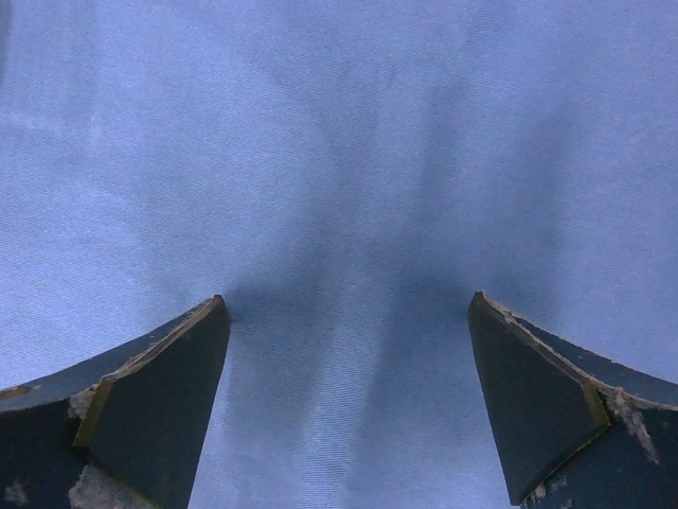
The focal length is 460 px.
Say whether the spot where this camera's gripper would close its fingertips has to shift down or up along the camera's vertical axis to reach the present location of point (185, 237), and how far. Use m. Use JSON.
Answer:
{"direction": "up", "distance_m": 0.023}

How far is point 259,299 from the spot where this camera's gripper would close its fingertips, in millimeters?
31

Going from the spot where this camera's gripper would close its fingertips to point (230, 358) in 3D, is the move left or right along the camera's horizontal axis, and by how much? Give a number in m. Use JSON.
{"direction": "left", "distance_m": 0.040}

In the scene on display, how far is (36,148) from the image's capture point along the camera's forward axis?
0.156 metres

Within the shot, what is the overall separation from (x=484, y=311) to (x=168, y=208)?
10.8 cm

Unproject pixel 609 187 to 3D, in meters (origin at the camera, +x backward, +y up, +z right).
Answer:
(-0.152, 0.023, 0.092)

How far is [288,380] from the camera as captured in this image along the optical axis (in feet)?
0.516

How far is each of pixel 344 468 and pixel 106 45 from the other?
16.4cm

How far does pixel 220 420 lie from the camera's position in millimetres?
158

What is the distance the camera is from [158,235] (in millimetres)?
157

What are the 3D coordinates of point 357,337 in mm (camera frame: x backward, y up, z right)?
(-156, -28, 6)

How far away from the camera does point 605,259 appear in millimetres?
153

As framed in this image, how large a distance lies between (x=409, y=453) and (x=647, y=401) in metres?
0.106

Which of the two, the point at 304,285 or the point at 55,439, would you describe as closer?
the point at 55,439

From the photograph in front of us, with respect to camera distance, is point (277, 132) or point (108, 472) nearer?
point (108, 472)

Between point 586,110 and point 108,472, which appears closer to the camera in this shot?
point 108,472

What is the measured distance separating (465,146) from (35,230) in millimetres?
148

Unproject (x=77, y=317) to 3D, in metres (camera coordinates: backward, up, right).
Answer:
(-0.158, -0.022, -0.089)

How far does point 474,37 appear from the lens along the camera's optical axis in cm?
15.2

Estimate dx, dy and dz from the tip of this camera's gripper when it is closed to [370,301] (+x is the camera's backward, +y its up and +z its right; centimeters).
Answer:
(-0.6, 0.1, 0.8)

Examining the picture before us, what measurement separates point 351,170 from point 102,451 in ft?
0.356

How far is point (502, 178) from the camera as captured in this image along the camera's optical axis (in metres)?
0.153

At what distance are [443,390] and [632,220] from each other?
8.7 cm

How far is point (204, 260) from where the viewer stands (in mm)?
157

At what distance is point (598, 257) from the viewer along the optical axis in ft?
0.503
